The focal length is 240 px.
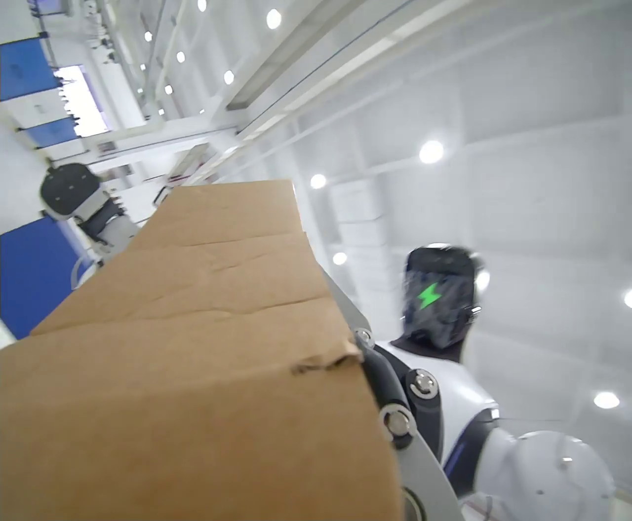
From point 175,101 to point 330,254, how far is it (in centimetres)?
659.4

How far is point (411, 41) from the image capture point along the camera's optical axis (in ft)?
13.776

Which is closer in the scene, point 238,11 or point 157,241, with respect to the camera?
point 157,241

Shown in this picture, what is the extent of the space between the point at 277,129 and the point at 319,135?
1.413 meters

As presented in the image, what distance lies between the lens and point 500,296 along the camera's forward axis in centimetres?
475.9

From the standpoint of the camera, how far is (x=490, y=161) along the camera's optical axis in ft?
13.883

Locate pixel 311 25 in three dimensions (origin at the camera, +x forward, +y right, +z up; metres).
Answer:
(4.614, 0.081, 5.013)

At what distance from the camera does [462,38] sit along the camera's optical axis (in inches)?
151.16

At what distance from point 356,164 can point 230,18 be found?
4.292m

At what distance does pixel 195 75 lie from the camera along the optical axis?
6159mm

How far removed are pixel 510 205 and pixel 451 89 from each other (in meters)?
2.468

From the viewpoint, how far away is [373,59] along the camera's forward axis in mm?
4703

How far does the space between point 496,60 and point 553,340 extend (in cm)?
530.8

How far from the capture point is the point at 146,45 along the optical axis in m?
5.253

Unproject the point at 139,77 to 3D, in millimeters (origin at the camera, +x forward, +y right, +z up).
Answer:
(5588, -4265, 4810)

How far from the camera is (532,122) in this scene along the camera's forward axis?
367.2 centimetres

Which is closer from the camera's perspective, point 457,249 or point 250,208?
point 250,208

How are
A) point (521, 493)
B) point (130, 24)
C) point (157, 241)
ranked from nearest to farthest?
point (157, 241), point (521, 493), point (130, 24)

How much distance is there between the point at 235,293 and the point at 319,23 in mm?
6783

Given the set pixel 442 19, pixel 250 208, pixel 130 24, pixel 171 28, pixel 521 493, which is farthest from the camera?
pixel 130 24

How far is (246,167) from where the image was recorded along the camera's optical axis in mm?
8230

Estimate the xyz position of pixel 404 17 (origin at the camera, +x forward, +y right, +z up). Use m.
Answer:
(3.698, 1.643, 4.270)
